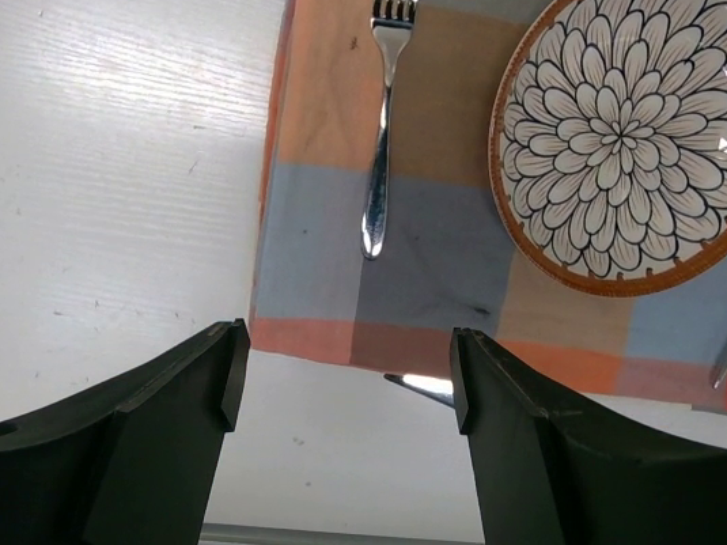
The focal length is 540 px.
Operator: Less than 60 cm between the lens and the steel fork located at (x=383, y=110)? (yes/no)
Robot: Yes.
Operator: depth of the spot at pixel (x=310, y=394)
Robot: 39.2 cm.
Operator: Determine whether the spot at pixel (x=171, y=475) is positioned at a distance of less than 5 cm from the camera. (yes/no)
Robot: No.
Operator: What is the depth value of the spot at pixel (x=665, y=355)?
Robot: 40.9 cm.
Operator: From the camera, how far is the spot at pixel (x=98, y=219)?
Robot: 33.5 cm.
Operator: The spot at pixel (x=56, y=394) to the steel fork located at (x=383, y=110), how far?
Robot: 29.4 cm.
